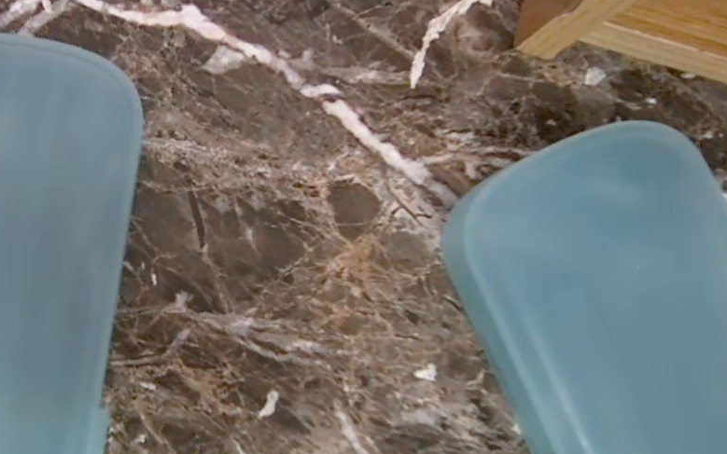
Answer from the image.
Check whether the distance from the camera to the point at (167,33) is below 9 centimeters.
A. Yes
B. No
B
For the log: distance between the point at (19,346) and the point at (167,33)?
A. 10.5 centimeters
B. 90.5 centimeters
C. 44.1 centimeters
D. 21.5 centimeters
A
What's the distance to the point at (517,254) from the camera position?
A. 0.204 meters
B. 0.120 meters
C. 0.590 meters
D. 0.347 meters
A
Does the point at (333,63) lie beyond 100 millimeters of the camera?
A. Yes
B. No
A
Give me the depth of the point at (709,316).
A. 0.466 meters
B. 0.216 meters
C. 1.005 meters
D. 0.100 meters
B
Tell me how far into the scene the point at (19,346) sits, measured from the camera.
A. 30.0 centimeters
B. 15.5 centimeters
B
